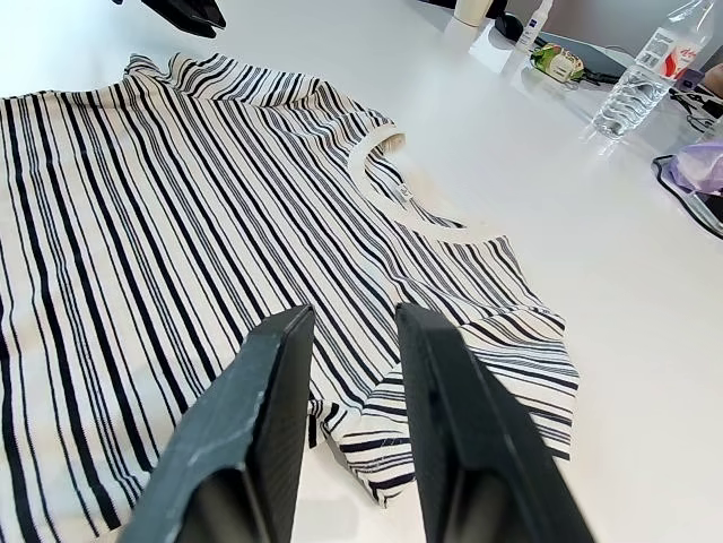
Along the camera's viewing axis, the spot at [706, 155] is 47.5 cm out.
The distance of the T-shirt @ [171, 204] from the spot at [610, 104] is about 66.1 cm.
The estimated depth of the T-shirt @ [171, 204] from the camera is 22.0 cm.
Relative to the camera, the spot at [610, 104] sits at a depth of 54.6 cm.
In camera coordinates, the spot at [157, 100] has a depth of 27.7 cm.
As the crow flies, the spot at [144, 77] to the spot at [210, 251] is 18.3 cm.
